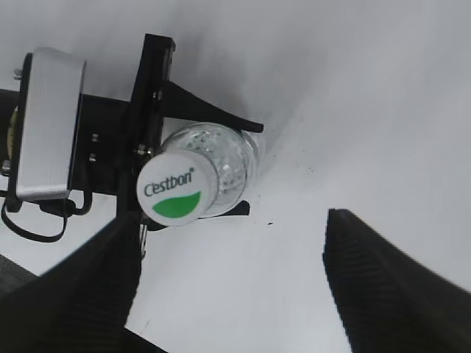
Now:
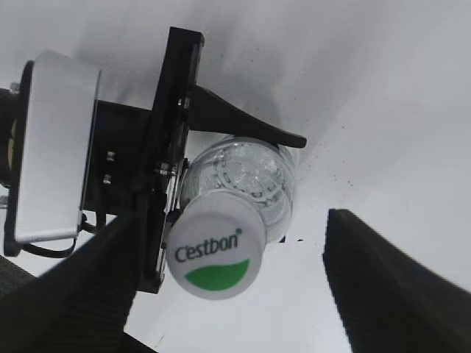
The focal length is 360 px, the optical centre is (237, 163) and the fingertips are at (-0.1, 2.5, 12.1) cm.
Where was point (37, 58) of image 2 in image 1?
[36, 51]
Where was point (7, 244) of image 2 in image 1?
[10, 201]
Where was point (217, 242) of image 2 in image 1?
[176, 178]
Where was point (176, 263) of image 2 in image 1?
[145, 198]
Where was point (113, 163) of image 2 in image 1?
[97, 144]
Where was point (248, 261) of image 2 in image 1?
[199, 193]
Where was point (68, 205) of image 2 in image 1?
[60, 165]
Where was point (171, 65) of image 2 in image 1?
[146, 64]
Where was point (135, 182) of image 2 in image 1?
[116, 159]
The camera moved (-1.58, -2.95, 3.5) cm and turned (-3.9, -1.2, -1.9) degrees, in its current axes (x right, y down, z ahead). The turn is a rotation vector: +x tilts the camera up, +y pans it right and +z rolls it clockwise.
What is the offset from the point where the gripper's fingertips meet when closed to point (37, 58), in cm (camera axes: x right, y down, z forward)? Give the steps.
Same point in image 1: (36, 51)
Lens distortion: small
Corrected for the turn = (36, 51) rotated by (3.9, 1.2, 1.9) degrees = (45, 18)
Shift in y = 18 − 58 = -40 px
Pixels from centre = 18 − 163 = -145 px
Depth = (focal length × move down − pixels from centre × move ahead) / shift = (360 × (-2.95) − (-145) × 3.5) / (-40) = (-1062 − (-507.5)) / (-40) = -554.5 / (-40) = 13.9 cm
Right of the camera ≈ -7.6 cm
Down from the camera ≈ -4.0 cm
Offset = (right, down, depth) − fingertips = (-7.6, -4.0, 13.9) − (-0.1, 2.5, 12.1) = (-7.5, -6.5, 1.8) cm
Would closing now pinch that exact spot? no
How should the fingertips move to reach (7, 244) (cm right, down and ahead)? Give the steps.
Same point in image 1: (10, 201)
Lens distortion: small
Corrected for the turn = (10, 201) rotated by (3.9, 1.2, 1.9) degrees = (21, 169)
Shift in y = 169 − 244 = -75 px
Pixels from centre = 169 − 163 = 6 px
Depth = (focal length × move down − pixels from centre × move ahead) / shift = (360 × (-2.95) − 6 × 3.5) / (-75) = (-1062 − 21) / (-75) = -1083 / (-75) = 14.4 cm
Right of the camera = (x − centre x) × depth / focal length = (7 − 237) × 14.4 / 360 = -9.2 cm
Down from the camera = (y − centre y) × depth / focal length = (244 − 163) × 14.4 / 360 = 3.2 cm
Offset = (right, down, depth) − fingertips = (-9.2, 3.2, 14.4) − (-0.1, 2.5, 12.1) = (-9.1, 0.7, 2.3) cm
Would closing now pinch that exact spot? no
